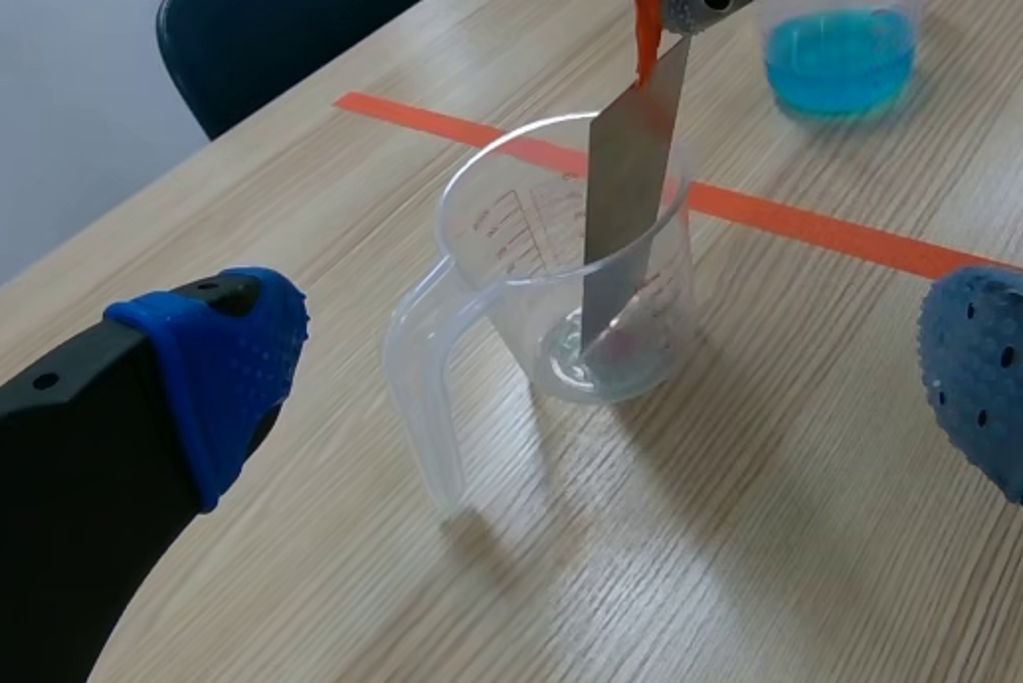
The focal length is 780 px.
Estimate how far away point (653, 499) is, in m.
0.276
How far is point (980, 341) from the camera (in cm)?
8.9
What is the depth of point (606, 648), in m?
0.243
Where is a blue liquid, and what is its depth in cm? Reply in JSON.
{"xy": [843, 60], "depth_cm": 38.4}
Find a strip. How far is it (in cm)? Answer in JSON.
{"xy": [895, 252], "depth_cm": 33.1}
